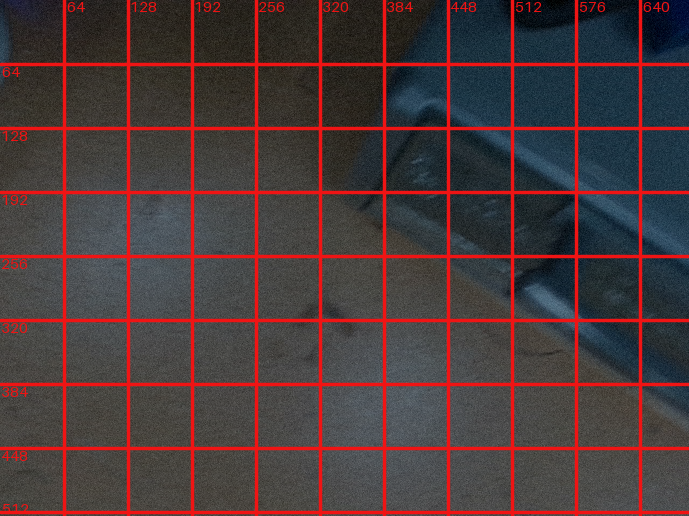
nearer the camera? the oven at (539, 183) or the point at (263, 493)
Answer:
The oven at (539, 183)
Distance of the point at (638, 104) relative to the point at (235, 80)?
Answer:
12.9 in
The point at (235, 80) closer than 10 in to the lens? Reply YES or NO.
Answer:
NO
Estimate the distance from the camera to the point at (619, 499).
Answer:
21.3 in
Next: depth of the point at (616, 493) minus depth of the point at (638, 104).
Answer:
9.9 in
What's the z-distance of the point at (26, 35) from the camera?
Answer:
20.3 in
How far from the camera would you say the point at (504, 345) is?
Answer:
21.1 in
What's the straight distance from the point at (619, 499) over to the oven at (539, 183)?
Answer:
14.2 in
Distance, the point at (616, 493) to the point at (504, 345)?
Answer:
6.0 in
